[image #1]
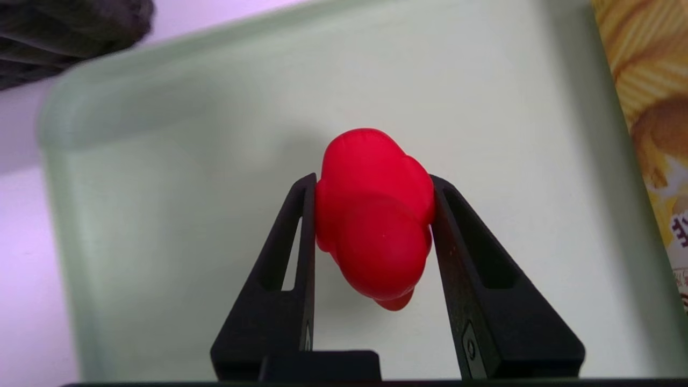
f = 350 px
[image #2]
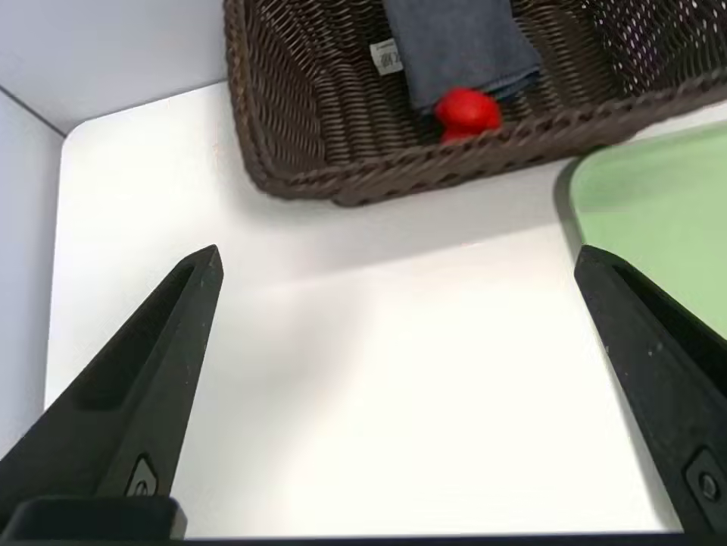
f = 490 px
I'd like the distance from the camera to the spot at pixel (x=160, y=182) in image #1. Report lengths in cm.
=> The depth is 18.7 centimeters.
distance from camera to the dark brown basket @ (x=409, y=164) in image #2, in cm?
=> It's 27.8 centimeters away.
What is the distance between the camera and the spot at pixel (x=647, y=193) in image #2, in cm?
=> Somewhere near 34.1 centimeters.
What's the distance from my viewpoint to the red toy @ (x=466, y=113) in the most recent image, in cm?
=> 32.7 centimeters, roughly.
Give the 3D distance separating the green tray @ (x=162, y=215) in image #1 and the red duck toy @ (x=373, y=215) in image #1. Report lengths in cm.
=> 13.2 centimeters or so.
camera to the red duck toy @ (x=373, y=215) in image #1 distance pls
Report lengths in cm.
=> Looks like 10.8 centimeters.
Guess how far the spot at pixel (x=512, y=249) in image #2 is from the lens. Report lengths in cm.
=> Looks like 35.2 centimeters.
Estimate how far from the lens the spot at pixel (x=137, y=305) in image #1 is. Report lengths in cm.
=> Maybe 18.2 centimeters.
